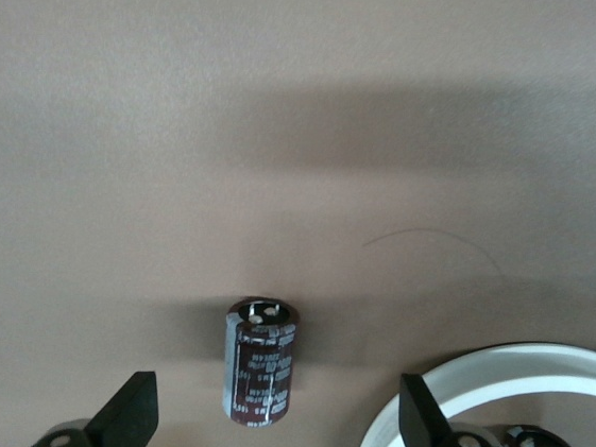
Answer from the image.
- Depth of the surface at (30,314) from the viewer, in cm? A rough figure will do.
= 19
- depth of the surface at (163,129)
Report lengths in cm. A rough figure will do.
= 17
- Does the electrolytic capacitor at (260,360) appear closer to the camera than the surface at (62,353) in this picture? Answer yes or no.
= yes
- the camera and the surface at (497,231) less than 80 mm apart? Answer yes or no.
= no
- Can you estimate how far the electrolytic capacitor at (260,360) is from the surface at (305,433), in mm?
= 68
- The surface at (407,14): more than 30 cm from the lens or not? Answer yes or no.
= no
